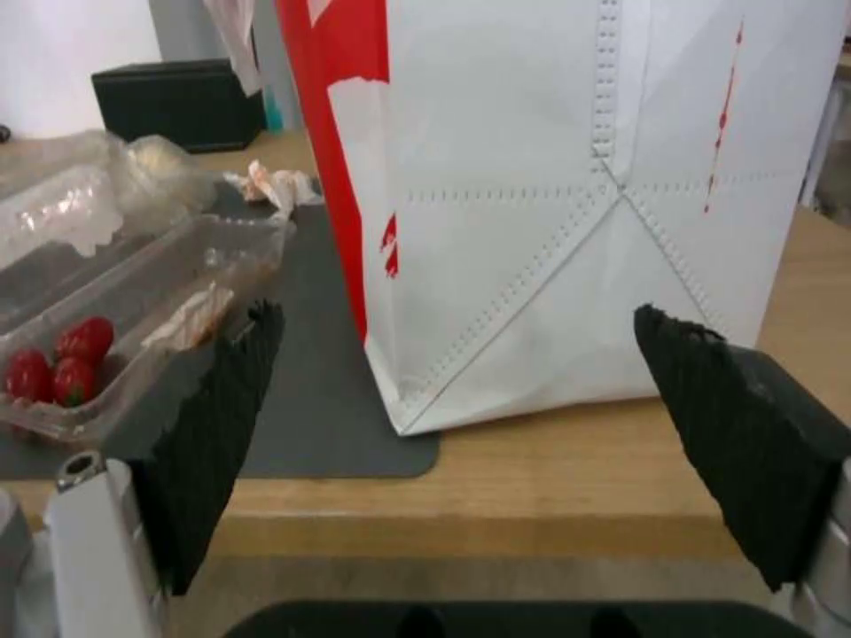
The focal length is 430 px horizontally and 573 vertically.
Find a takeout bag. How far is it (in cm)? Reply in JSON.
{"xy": [545, 167], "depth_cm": 18.8}
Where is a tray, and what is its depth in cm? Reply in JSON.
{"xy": [216, 255], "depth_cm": 40.1}
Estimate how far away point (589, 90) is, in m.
0.178
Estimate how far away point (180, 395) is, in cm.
8.2
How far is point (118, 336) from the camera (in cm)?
31.0
